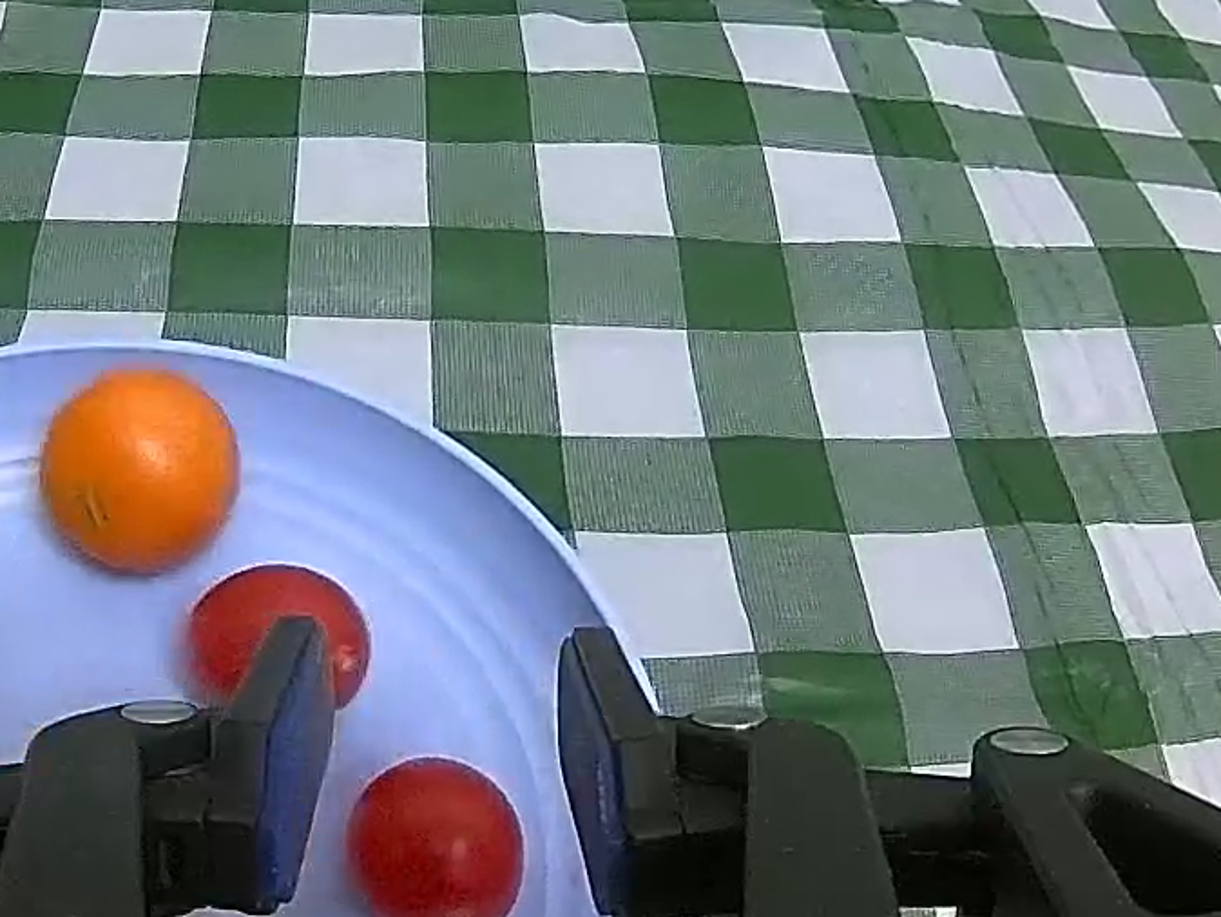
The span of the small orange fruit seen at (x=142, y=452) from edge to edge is 0.038 metres.
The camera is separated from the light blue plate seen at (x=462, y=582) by 0.259 metres.
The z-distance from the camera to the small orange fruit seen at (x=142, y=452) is 0.244 metres.
